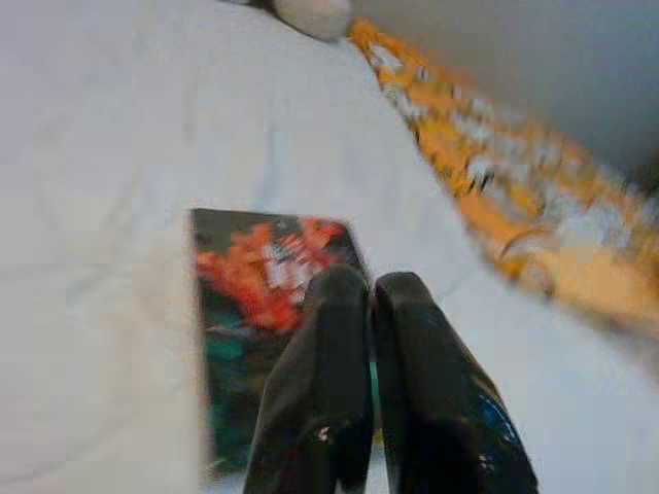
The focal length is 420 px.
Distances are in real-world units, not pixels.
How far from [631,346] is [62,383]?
1.594 ft

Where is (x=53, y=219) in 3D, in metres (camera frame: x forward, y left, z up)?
(0.260, 0.174, 0.018)

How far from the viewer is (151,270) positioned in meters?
0.261

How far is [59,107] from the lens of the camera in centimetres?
34.0

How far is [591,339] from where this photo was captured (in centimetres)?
40.5

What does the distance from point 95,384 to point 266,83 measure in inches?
17.07

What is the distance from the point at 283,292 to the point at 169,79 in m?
0.305

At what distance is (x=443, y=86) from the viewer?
84.6cm

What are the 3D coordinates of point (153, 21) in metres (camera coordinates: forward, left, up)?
(0.535, 0.229, 0.292)

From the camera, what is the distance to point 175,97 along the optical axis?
42.4 cm

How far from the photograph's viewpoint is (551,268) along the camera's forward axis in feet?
1.530

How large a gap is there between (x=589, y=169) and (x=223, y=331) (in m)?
0.860

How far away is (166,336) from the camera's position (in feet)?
0.769

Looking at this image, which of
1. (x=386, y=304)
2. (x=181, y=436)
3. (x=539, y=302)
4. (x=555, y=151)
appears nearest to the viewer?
(x=386, y=304)

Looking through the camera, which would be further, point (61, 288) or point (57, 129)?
point (57, 129)

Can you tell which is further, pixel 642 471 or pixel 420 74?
pixel 420 74

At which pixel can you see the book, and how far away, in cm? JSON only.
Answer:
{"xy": [258, 310], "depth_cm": 25.8}

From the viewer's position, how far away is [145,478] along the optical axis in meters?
0.186
